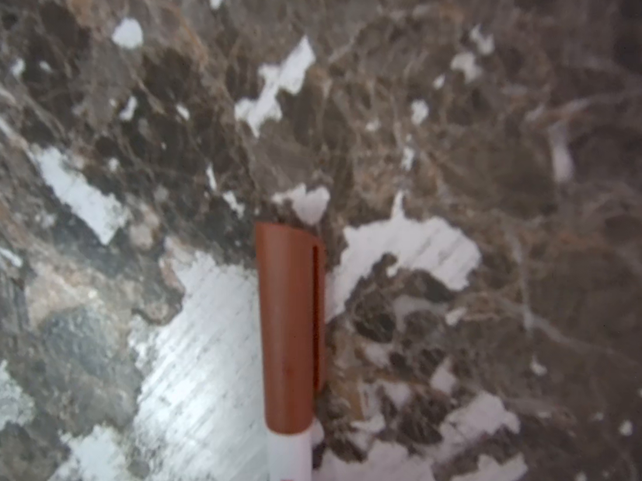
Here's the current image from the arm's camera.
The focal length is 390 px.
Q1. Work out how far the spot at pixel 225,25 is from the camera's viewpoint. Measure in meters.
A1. 0.086 m

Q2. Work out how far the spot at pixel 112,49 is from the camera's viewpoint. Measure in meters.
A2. 0.086 m

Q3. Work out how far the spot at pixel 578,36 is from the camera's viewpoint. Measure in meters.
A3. 0.087 m

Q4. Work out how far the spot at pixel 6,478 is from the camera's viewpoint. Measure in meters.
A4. 0.092 m

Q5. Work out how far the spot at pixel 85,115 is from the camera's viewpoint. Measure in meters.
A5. 0.087 m

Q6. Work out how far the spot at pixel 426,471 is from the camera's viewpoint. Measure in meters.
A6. 0.092 m

